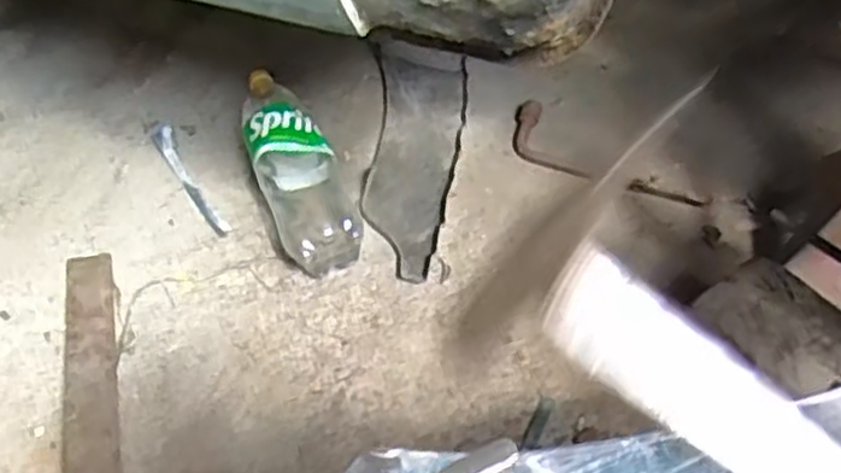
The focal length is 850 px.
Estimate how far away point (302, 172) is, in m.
1.010
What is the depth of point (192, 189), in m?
1.058
